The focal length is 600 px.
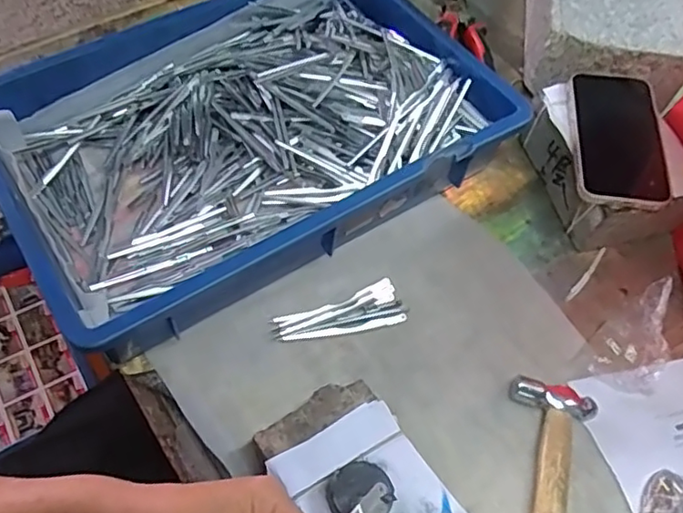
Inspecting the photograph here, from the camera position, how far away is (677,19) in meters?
0.603

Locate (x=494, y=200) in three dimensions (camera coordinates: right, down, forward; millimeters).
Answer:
(141, -52, 573)

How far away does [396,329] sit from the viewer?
49.1 centimetres

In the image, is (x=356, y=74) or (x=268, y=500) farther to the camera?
(x=356, y=74)

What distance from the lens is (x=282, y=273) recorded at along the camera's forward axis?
51.2 centimetres

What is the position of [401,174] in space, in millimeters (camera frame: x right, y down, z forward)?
(46, -65, 484)

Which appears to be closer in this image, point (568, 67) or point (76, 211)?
point (76, 211)

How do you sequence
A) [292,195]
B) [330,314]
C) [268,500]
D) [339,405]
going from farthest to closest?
[292,195], [330,314], [339,405], [268,500]

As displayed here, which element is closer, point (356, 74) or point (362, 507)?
point (362, 507)

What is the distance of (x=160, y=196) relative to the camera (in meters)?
0.528

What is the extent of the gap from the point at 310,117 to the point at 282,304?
0.180 m

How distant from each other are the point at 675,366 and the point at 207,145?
0.434m

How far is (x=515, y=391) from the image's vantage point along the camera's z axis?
46.7 cm

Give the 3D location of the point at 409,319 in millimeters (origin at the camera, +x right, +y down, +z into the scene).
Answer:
(54, 52, 495)

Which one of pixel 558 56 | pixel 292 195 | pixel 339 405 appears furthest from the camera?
pixel 558 56

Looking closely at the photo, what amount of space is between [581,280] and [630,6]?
28.2cm

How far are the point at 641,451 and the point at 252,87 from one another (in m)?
0.447

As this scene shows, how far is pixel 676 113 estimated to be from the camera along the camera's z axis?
54.1cm

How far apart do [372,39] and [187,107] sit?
18.7 cm

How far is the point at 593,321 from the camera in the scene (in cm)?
51.8

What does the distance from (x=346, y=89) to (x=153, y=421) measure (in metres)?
0.339

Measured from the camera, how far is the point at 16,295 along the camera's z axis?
29.03 inches

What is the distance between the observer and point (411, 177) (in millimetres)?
492
